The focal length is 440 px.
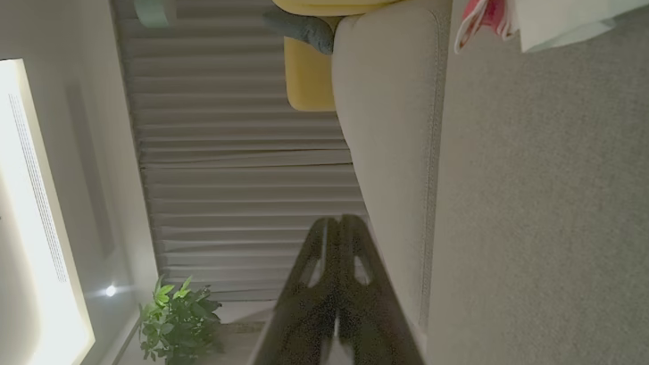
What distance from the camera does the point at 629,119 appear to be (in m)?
0.16

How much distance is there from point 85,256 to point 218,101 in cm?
171.2

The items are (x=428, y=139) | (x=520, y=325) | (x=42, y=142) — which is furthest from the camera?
(x=42, y=142)

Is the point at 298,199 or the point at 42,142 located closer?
the point at 42,142

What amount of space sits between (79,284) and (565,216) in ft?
12.42

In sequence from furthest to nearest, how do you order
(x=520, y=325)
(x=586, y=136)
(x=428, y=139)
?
1. (x=428, y=139)
2. (x=520, y=325)
3. (x=586, y=136)

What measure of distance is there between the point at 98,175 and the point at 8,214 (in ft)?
4.16

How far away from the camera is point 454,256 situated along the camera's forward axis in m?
0.35

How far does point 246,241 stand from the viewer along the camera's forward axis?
13.966 feet

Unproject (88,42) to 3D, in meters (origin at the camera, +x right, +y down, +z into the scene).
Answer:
(-1.921, -1.142, 3.641)

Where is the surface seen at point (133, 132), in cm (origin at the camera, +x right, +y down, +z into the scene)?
(-167.2, -43.6, 390.2)

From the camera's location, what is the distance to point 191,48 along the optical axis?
369.7cm

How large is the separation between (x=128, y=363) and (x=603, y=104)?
425.5 centimetres

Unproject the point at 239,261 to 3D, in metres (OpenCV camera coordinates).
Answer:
(-0.833, 0.785, 4.330)

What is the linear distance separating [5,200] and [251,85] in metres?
1.96

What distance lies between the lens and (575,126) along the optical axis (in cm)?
18.6

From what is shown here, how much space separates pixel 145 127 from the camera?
3898 mm

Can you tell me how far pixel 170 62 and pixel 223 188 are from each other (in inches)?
46.04

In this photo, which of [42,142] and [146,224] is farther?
[146,224]

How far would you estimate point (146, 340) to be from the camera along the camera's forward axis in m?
3.69

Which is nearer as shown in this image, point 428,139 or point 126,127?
point 428,139

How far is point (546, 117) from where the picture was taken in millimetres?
208

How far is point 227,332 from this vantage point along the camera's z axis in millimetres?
3864
